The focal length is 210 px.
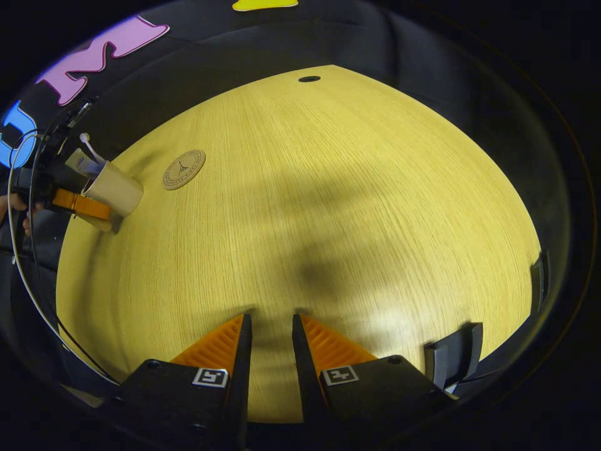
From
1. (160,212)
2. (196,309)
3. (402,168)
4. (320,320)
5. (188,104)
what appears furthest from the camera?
(188,104)

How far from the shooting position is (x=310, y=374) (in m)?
0.071

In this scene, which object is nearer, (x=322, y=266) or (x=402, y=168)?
(x=322, y=266)

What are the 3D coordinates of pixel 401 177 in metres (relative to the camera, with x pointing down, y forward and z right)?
(-0.058, 0.195, 0.113)

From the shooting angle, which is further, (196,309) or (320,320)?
(196,309)

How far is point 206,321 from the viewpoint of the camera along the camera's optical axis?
0.526 ft

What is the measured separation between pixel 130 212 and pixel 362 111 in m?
0.439

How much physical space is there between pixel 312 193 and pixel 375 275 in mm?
111

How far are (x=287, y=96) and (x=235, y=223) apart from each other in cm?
32.9

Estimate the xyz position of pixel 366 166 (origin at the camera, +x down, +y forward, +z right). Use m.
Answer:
(-0.075, 0.210, 0.077)

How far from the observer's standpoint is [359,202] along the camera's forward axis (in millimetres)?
192

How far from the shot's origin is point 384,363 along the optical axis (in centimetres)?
6.8

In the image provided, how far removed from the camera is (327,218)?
190 mm

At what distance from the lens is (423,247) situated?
15.8 cm

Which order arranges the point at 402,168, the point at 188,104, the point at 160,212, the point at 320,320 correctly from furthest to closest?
the point at 188,104, the point at 160,212, the point at 402,168, the point at 320,320

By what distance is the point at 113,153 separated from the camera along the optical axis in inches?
15.70

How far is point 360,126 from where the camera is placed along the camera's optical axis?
24.5 centimetres

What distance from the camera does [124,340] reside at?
0.152 metres

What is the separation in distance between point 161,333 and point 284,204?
0.728ft

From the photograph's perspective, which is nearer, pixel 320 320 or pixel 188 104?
pixel 320 320

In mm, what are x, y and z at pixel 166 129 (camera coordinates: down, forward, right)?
(-304, 393, -342)

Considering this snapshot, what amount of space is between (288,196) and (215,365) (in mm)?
184

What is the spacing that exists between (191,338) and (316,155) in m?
0.274
